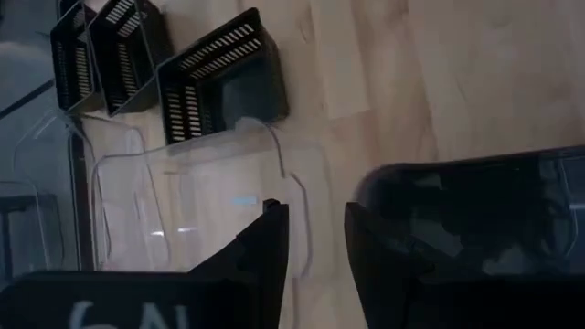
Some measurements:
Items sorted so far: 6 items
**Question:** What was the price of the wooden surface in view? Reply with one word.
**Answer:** Unknown

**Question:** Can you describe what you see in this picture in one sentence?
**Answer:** My dark gripper is above a light wooden surface with clear plastic containers, small black slotted baskets and a dark container on it.

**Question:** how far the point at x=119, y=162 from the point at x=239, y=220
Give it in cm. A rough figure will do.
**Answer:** 25 centimetres

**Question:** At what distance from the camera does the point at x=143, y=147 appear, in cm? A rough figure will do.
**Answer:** 44 centimetres

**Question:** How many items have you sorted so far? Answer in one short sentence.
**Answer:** I have sorted 6 items so far.

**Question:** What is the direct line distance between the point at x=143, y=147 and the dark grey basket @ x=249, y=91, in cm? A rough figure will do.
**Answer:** 21 centimetres

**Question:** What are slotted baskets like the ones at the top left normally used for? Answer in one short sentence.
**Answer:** They are normally used for holding and organizing small items.

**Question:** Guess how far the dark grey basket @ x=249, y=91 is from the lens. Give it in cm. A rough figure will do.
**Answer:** 35 centimetres

